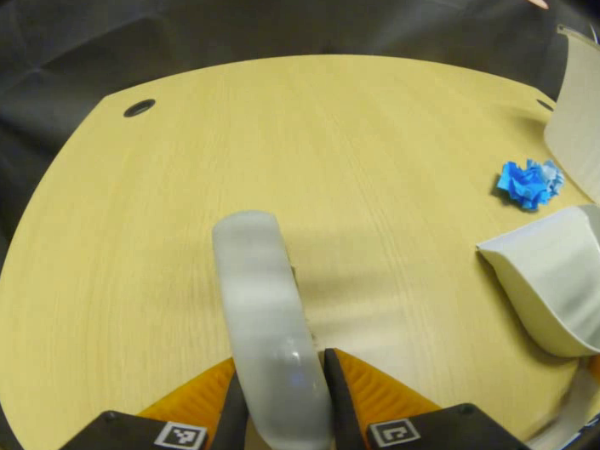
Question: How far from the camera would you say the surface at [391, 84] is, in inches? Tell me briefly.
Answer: Roughly 13.2 inches.

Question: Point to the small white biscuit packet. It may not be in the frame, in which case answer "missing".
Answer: missing

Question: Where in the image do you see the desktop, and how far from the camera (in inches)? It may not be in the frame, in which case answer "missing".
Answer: [165, 204], 8.6 inches

